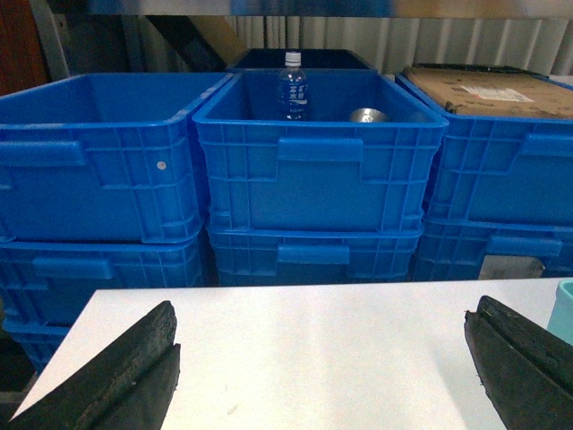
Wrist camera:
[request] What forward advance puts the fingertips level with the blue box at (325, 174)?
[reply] Estimated 36 cm.
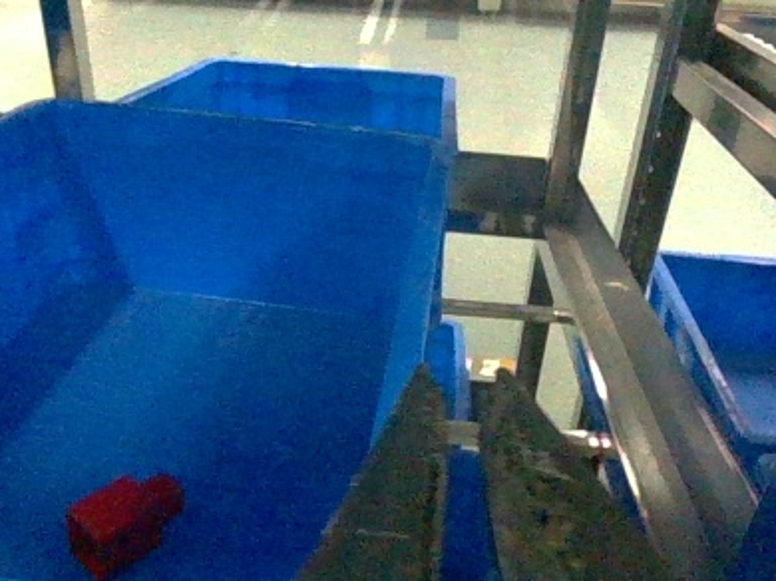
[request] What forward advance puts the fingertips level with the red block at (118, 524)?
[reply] Estimated 19 cm.
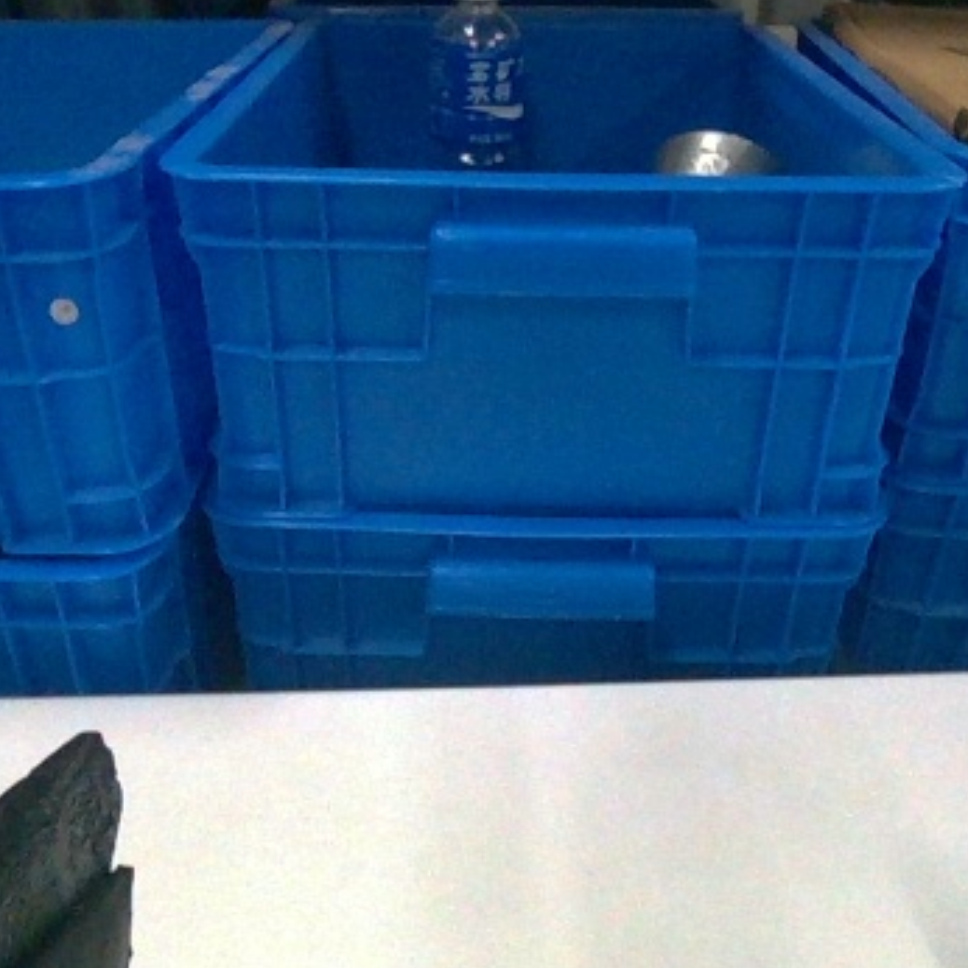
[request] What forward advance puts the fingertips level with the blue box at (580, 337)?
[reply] Estimated 36 cm.
